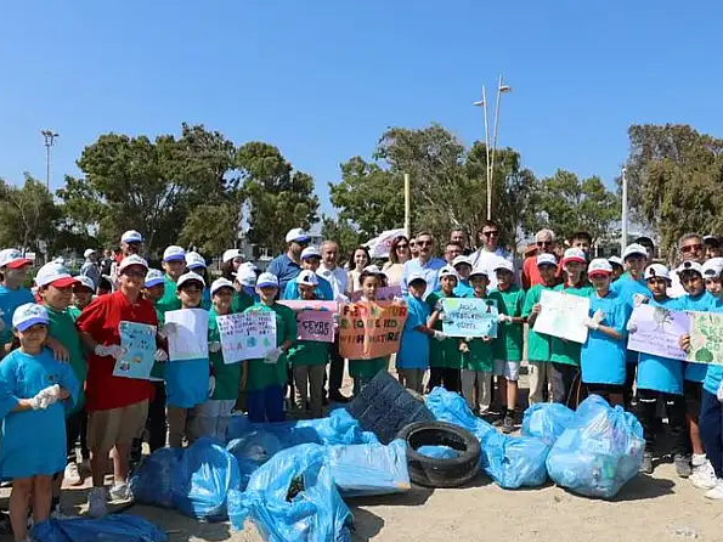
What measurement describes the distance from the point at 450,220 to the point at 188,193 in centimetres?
1454

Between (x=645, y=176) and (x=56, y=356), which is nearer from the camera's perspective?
(x=56, y=356)

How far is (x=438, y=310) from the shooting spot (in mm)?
7232

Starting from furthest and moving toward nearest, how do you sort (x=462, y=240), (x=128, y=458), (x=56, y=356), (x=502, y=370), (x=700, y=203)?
1. (x=700, y=203)
2. (x=462, y=240)
3. (x=502, y=370)
4. (x=128, y=458)
5. (x=56, y=356)

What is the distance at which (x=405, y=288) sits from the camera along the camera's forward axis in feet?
25.6

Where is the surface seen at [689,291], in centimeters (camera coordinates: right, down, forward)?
(273, 17, 588)

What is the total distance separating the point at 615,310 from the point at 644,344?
0.45m

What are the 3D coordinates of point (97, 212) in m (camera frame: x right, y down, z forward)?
(-13.82, -3.09, 37.32)

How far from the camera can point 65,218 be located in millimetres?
41320

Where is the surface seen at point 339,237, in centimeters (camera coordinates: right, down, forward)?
(-130, -199, 4215)

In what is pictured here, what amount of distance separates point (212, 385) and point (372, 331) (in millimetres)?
1799

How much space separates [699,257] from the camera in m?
6.67

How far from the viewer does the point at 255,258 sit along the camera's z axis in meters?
40.2

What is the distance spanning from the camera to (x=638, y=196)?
44785 mm

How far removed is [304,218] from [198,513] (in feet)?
115

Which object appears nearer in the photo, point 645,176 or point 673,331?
point 673,331

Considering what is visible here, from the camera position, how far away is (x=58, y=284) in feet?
15.3

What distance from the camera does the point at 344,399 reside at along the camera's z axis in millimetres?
8575

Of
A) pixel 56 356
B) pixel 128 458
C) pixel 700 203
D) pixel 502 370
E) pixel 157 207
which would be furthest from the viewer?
pixel 157 207

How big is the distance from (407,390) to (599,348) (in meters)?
1.80

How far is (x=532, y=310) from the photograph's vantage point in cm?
686

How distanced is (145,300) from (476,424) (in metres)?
3.09

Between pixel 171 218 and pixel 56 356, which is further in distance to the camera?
pixel 171 218
